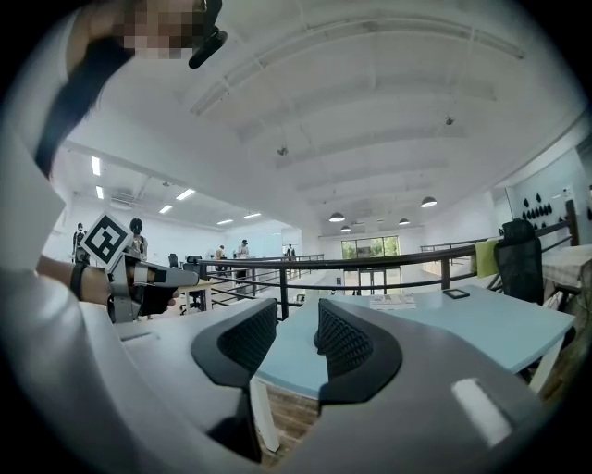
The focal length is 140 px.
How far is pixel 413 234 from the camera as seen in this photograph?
510.4 centimetres

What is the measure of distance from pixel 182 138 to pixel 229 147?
3.259ft

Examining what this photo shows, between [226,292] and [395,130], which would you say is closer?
[226,292]

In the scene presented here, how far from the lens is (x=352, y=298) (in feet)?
2.774

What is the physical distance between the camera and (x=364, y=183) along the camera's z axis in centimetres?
447.0

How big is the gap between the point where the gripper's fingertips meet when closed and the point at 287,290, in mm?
1274

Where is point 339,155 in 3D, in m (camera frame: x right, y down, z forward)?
(1.128, -2.046, 3.360)

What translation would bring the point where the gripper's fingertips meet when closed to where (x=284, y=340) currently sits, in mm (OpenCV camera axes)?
(-38, 343, 323)

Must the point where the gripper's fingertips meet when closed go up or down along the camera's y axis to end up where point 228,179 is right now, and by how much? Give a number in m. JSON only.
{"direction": "up", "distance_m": 1.077}

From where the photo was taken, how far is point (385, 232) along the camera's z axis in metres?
5.645

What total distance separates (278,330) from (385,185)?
555.1 centimetres

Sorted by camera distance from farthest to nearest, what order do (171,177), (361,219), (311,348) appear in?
(361,219)
(171,177)
(311,348)

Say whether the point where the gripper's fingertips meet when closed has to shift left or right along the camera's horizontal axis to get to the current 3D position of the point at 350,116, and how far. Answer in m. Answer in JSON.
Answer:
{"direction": "right", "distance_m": 1.082}

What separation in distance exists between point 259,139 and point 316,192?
2.934m

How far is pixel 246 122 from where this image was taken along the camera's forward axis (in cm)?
223.9

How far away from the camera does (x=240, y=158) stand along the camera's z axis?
2.712 meters

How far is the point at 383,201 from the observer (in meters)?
5.304

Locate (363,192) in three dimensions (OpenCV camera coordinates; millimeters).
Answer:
(2560, -1525, 4967)

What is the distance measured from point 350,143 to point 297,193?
2.640m

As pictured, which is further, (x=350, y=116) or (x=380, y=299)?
(x=350, y=116)

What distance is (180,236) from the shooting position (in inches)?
208.37

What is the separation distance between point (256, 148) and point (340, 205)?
432.9 cm

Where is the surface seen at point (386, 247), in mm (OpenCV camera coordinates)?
(4032, 728, 5618)

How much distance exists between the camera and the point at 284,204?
4.398m

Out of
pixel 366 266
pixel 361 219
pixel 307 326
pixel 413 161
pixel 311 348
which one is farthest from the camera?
pixel 361 219

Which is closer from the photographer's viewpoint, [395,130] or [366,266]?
[366,266]

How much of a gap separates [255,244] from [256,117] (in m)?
4.658
